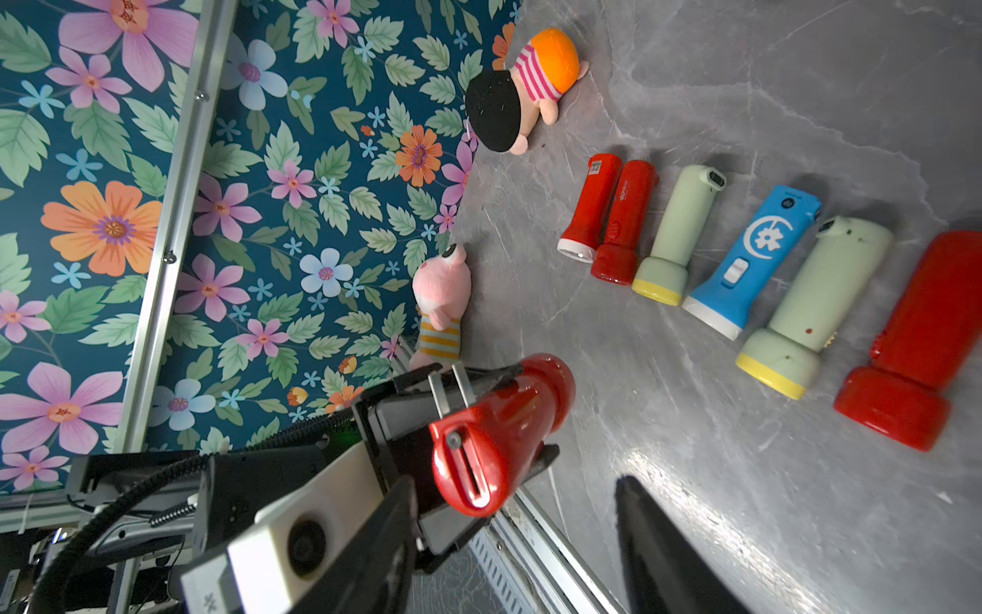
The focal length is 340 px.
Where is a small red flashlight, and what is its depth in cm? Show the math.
Location: (578, 246)
Endpoints: (573, 257), (612, 154)
Size in pixels = √((612 − 573)² + (257 − 154)²) = 110 px
True size ≈ 11.7 cm
Distance = focal length × true size ÷ size in pixels = 340 × 11.7 ÷ 110 = 36.2 cm
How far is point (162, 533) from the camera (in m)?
0.288
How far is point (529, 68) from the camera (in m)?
0.453
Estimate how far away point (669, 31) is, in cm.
39.2
